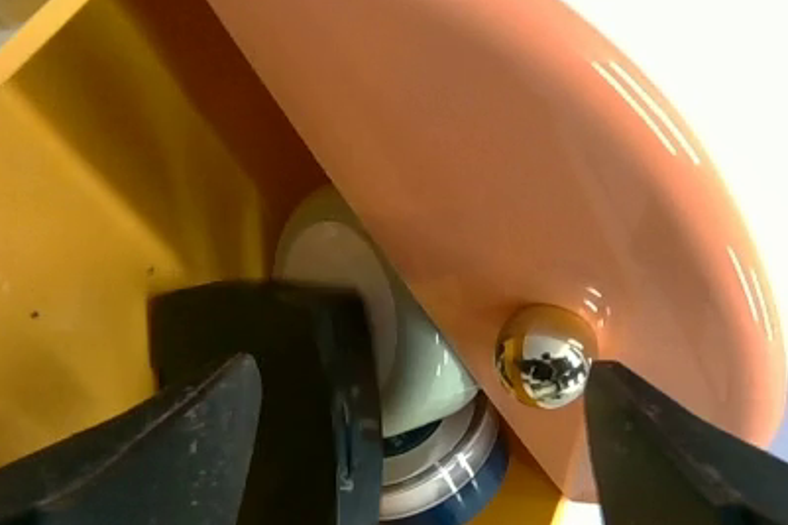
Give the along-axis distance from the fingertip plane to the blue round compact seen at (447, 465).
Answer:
~22 millimeters
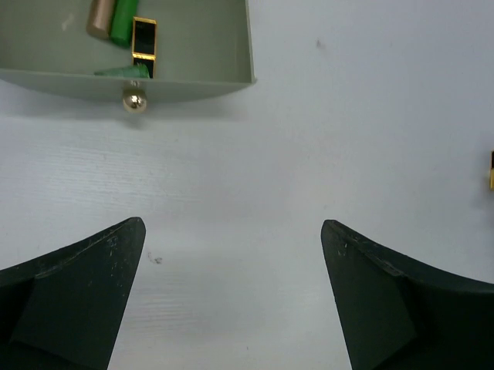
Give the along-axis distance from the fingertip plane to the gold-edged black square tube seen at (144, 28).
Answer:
~224 millimeters
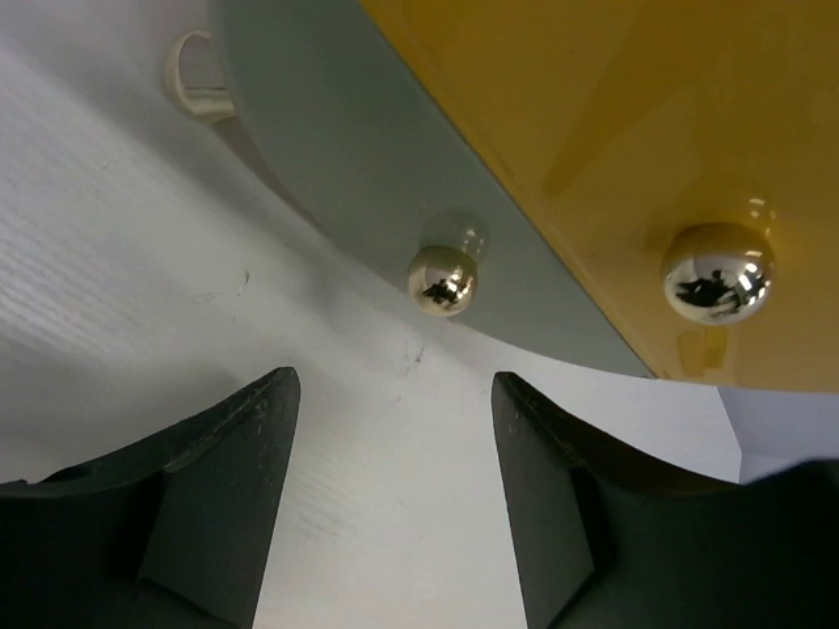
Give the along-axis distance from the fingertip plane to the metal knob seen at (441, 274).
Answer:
~30 millimeters
